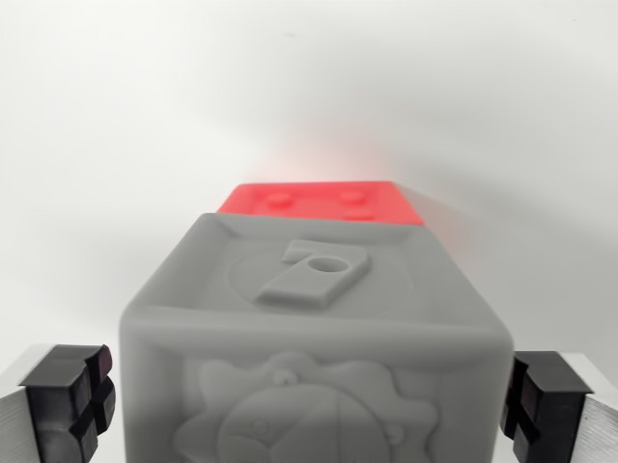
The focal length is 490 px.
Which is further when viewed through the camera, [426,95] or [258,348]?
[426,95]

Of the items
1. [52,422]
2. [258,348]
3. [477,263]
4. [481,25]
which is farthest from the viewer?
[477,263]

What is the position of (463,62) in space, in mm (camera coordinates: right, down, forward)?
(46, -54, 154)

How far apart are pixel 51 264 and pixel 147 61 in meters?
0.079

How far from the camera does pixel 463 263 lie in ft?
0.568

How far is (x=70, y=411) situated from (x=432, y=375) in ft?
0.237

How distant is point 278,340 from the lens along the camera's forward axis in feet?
0.223

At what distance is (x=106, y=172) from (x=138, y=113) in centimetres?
2.3

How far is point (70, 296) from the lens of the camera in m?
0.177

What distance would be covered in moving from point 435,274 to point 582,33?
0.360 ft

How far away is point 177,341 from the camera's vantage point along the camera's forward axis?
0.068m

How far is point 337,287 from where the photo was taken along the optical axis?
0.270 ft

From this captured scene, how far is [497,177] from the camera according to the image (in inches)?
6.48

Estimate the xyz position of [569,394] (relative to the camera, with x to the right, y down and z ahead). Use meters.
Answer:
(0.050, 0.032, 0.097)

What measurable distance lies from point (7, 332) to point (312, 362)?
0.161 meters

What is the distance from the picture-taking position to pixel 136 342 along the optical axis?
69mm

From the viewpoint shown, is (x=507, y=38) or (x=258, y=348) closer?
(x=258, y=348)

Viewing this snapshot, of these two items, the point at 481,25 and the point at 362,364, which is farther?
the point at 481,25

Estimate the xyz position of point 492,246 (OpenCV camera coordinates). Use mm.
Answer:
(62, 5, 171)

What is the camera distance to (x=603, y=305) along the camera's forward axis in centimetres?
17.7

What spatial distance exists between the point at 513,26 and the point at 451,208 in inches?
2.34

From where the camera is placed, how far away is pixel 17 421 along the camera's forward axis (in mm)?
93

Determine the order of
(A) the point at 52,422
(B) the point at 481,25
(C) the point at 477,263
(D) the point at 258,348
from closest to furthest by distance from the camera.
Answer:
(D) the point at 258,348 → (A) the point at 52,422 → (B) the point at 481,25 → (C) the point at 477,263
